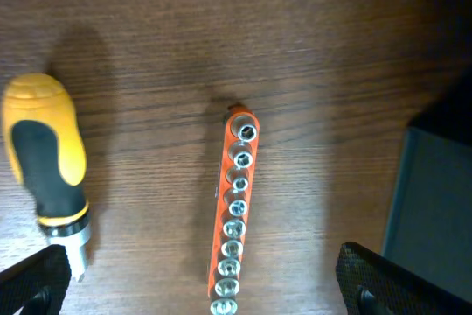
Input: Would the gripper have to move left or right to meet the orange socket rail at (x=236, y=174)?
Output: Going by the photo, right.
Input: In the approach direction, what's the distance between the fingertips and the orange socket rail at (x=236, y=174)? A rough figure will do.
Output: Approx. 5 cm.
